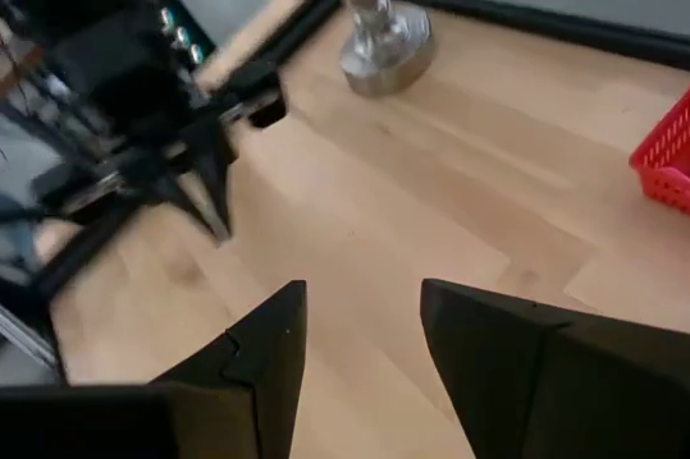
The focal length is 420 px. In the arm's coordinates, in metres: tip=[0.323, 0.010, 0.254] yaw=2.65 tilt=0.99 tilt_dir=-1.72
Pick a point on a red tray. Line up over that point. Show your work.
Red tray: at (662, 159)
Going straight down, the gripper lands at: (504, 417)
Gap right in the image ≈ 0.159 m
Gap up in the image ≈ 0.180 m
Image right, in the arm's axes = (cos(yaw), sin(yaw)) = (cos(2.65), sin(2.65)) = (-0.882, 0.472)
Image up, in the arm's axes = (-sin(yaw), cos(yaw)) = (-0.472, -0.882)
Move = gap right × image right + gap up × image up = 0.159 × (-0.882, 0.472) + 0.180 × (-0.472, -0.882) = (-0.225, -0.084) m
Target = tip + move = (0.323, 0.010) + (-0.225, -0.084) = (0.098, -0.074) m
Length of the move = √((-0.225)² + (-0.084)²) = 0.240 m
Lined up already (within 0.02 m)? 0.240 ≥ 0.02, so no
